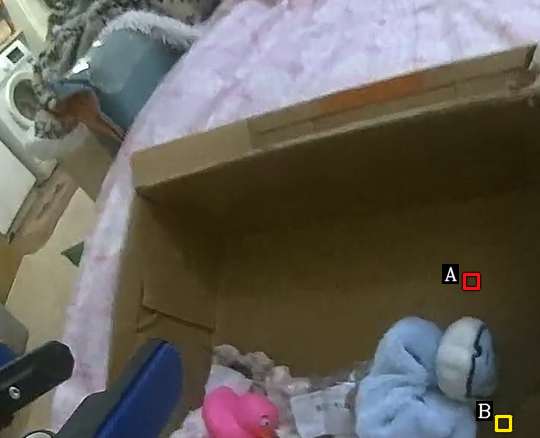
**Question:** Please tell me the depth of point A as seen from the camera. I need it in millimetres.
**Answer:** 274 mm.

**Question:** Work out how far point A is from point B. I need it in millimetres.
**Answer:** 94 mm.

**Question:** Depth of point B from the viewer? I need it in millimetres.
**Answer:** 225 mm.

